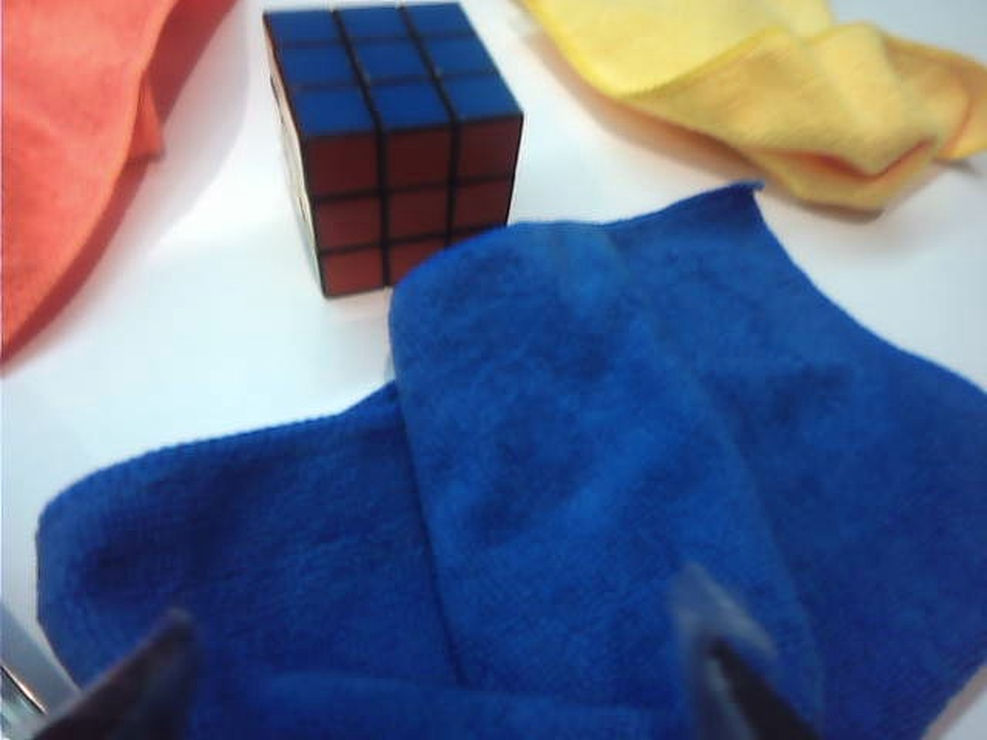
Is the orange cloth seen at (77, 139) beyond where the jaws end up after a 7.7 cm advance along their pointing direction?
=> Yes
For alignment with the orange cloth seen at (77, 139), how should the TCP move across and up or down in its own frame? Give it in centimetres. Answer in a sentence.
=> The in-plane displacement between the gripper axis and the orange cloth seen at (77, 139) amounts to 12.2 cm to the left and 3.8 cm up.
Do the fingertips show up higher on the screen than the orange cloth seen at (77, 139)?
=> No.
